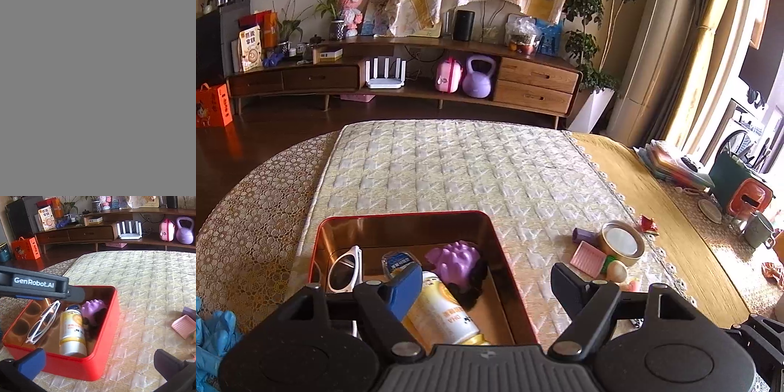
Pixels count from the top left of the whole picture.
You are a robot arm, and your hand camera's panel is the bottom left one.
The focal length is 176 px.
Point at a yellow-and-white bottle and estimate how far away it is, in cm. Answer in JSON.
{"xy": [72, 332], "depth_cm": 28.9}
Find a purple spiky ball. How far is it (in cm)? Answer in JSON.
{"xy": [93, 307], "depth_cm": 32.9}
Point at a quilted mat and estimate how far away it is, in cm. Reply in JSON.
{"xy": [151, 281], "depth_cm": 46.3}
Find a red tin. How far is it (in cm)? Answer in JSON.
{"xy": [104, 335], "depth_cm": 27.2}
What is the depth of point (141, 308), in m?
0.383
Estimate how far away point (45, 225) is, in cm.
205.4
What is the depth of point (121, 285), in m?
0.471
